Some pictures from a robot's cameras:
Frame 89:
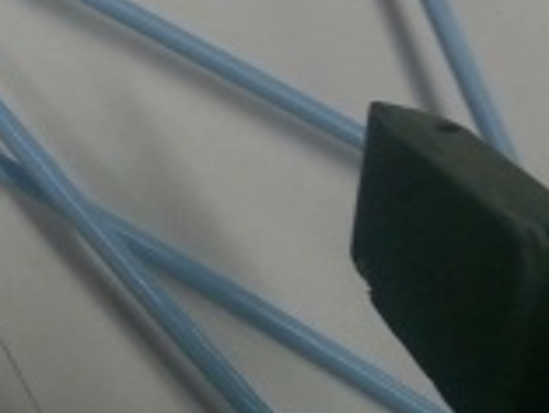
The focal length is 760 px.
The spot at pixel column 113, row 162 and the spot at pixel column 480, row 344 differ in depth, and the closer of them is the spot at pixel column 480, row 344.
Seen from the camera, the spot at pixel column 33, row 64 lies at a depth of 0.143 m.
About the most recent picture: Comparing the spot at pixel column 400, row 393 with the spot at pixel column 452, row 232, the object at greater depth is the spot at pixel column 400, row 393.
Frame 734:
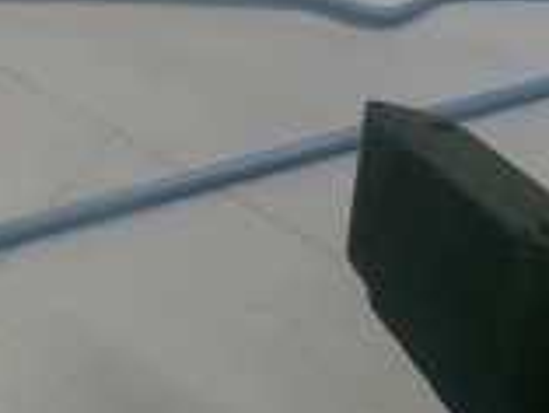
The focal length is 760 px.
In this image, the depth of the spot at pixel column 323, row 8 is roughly 0.223 m.
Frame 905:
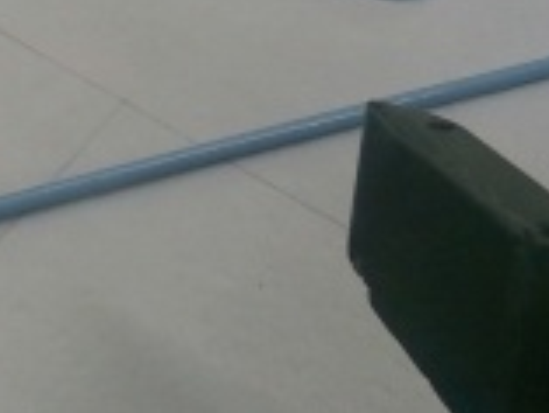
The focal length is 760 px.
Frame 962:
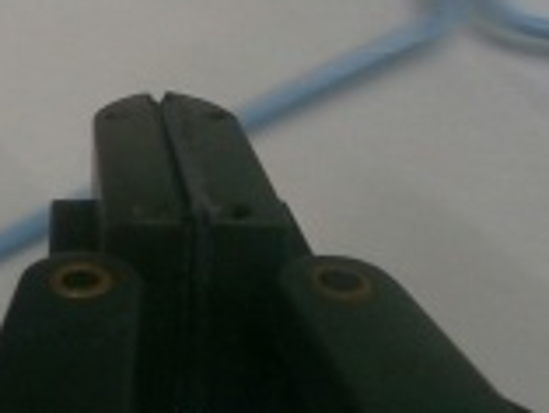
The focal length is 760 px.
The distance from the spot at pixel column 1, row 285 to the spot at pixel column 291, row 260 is 0.094 m.
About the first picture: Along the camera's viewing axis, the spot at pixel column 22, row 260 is 0.138 m out.
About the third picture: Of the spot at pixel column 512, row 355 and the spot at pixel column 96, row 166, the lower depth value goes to the spot at pixel column 512, row 355.
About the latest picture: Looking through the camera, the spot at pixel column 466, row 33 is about 0.176 m away.
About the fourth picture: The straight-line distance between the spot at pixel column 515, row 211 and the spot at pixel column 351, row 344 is 0.108 m.
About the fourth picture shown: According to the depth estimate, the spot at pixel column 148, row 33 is 0.170 m from the camera.
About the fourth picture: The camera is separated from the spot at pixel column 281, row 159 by 0.164 m.
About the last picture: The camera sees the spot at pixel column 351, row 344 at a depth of 0.065 m.
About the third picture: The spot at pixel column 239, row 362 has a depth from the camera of 0.158 m.
